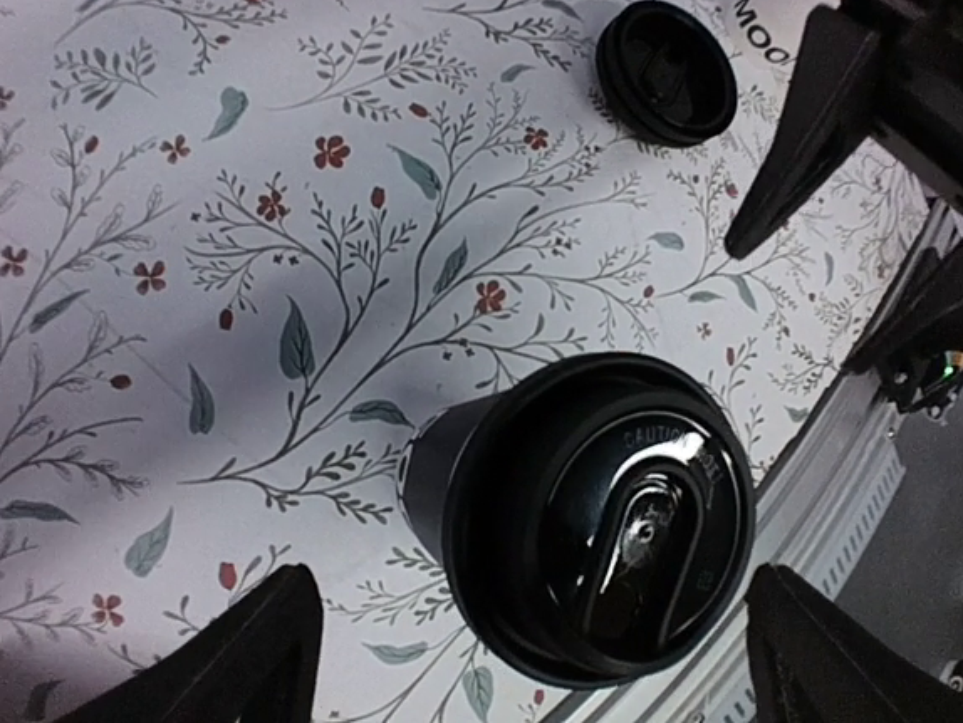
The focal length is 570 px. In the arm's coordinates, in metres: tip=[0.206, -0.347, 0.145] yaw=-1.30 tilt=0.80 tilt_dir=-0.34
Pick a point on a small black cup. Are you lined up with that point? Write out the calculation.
Small black cup: at (579, 500)
Going straight down, the gripper lands at: (473, 568)
Error right in the image: about 0.019 m
Error up in the image: about 0.016 m
Image right, in the arm's axes = (cos(yaw), sin(yaw)) = (cos(-1.30), sin(-1.30)) = (0.267, -0.964)
Image up, in the arm's axes = (-sin(yaw), cos(yaw)) = (0.964, 0.267)
Move = error right * image right + error up * image up = 0.019 * (0.267, -0.964) + 0.016 * (0.964, 0.267) = (0.020, -0.014) m
Goal = tip + move = (0.206, -0.347) + (0.020, -0.014) = (0.226, -0.361) m
Distance to move = sqrt(0.020^2 + (-0.014)^2) = 0.024 m
Lined up (within 0.02 m)? 0.024 >= 0.02, so no
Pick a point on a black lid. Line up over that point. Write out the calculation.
Black lid: at (665, 72)
Going straight down, the gripper lands at: (473, 568)
Error right in the image: about 0.159 m
Error up in the image: about 0.230 m
Image right, in the arm's axes = (cos(yaw), sin(yaw)) = (cos(-1.30), sin(-1.30)) = (0.267, -0.964)
Image up, in the arm's axes = (-sin(yaw), cos(yaw)) = (0.964, 0.267)
Move = error right * image right + error up * image up = 0.159 * (0.267, -0.964) + 0.230 * (0.964, 0.267) = (0.264, -0.092) m
Goal = tip + move = (0.206, -0.347) + (0.264, -0.092) = (0.470, -0.439) m
Distance to move = sqrt(0.264^2 + (-0.092)^2) = 0.280 m
Already lined up (within 0.02 m)? 0.280 >= 0.02, so no
